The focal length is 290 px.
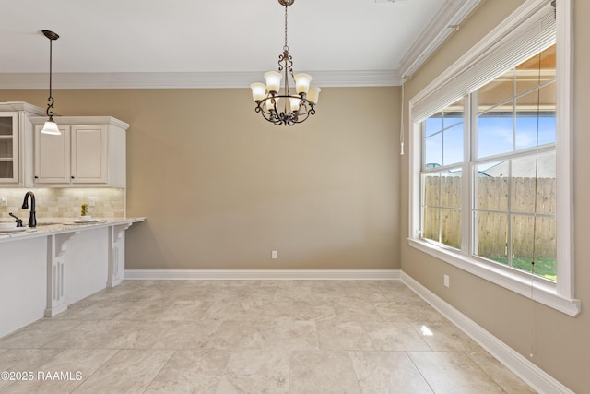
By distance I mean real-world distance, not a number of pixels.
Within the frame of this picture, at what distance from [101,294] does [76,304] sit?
0.33m

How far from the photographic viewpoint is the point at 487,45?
226 cm

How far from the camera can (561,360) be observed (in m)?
1.64

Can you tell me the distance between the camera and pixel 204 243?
4234 mm

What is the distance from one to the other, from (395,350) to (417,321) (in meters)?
0.65

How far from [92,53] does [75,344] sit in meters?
3.35

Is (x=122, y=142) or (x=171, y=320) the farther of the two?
(x=122, y=142)

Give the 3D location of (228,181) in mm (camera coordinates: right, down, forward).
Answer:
(-992, -233, 4234)

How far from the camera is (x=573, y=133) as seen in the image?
61.7 inches

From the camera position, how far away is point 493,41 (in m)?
2.19

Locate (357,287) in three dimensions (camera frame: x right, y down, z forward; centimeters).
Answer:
(84, 122, 385)

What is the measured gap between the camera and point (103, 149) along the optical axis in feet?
12.6

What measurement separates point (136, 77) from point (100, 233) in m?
2.29

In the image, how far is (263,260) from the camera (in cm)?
424

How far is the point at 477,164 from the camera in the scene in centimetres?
255

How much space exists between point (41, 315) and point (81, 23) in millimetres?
3028

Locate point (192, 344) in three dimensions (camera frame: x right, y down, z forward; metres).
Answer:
(-0.85, 1.22, 2.36)

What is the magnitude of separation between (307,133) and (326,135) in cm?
29

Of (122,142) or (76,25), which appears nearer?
(76,25)

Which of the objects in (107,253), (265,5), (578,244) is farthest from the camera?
(107,253)

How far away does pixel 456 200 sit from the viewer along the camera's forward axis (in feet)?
9.63

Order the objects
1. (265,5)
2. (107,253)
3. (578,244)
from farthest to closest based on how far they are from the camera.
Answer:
(107,253) > (265,5) > (578,244)
